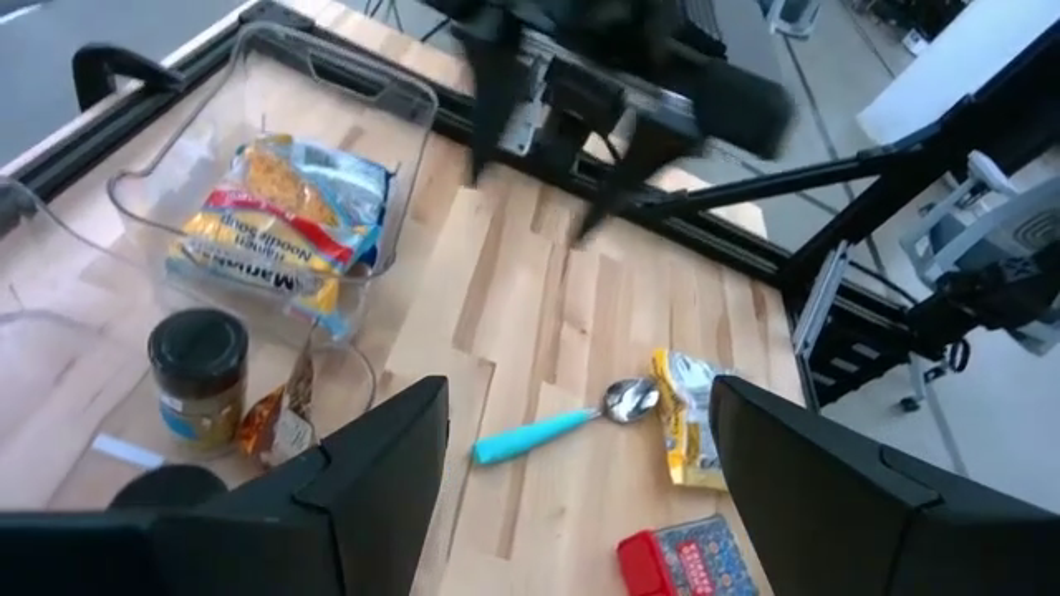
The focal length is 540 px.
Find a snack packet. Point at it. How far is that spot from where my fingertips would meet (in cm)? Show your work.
Where the fingertips would meet: at (584, 396), depth: about 11.0 cm
Snack packet: at (683, 373), depth: about 50.0 cm
Ahead = object depth - fingertip depth = 50.0 - 11.0 = 39.0 cm
Right of the fingertips: about 12.8 cm
Down from the fingertips: about 4.6 cm
Straight-line distance = sqrt(ahead^2 + right^2 + down^2) = sqrt(39.0^2 + 12.8^2 + 4.6^2) = 41.3 cm
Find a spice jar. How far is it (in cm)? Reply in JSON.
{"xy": [196, 341], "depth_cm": 26.9}
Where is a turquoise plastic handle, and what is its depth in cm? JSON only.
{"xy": [499, 447], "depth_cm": 40.9}
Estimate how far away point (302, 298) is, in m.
0.39
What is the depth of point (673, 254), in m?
0.68
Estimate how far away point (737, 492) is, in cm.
9.5
